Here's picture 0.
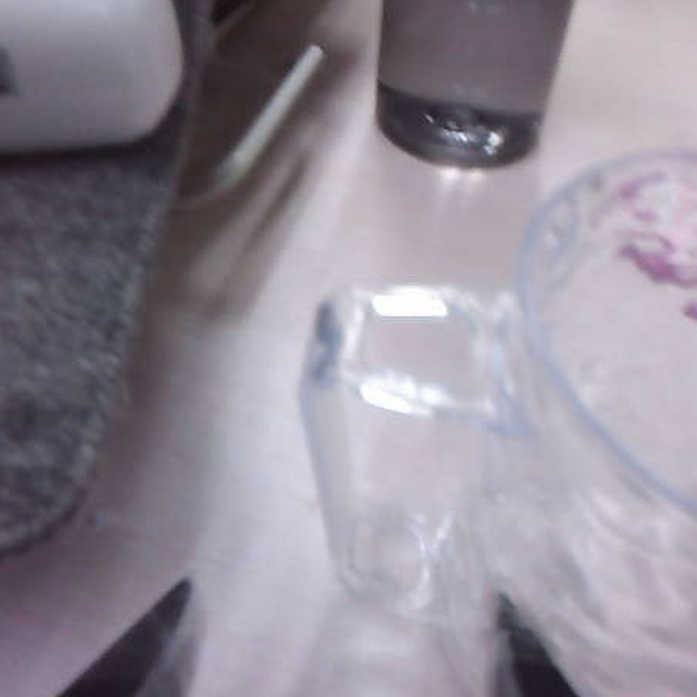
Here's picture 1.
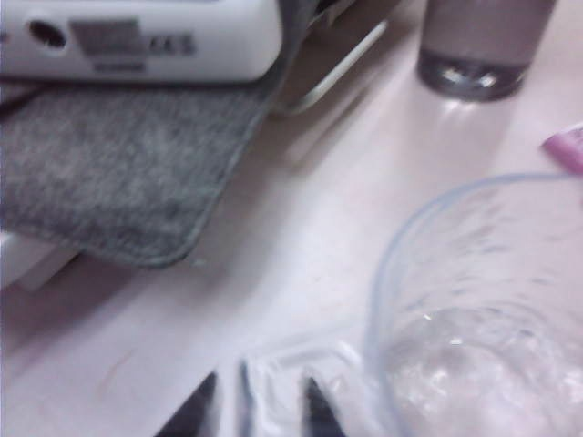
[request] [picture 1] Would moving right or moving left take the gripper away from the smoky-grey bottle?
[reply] left
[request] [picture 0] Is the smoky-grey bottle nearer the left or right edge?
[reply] right
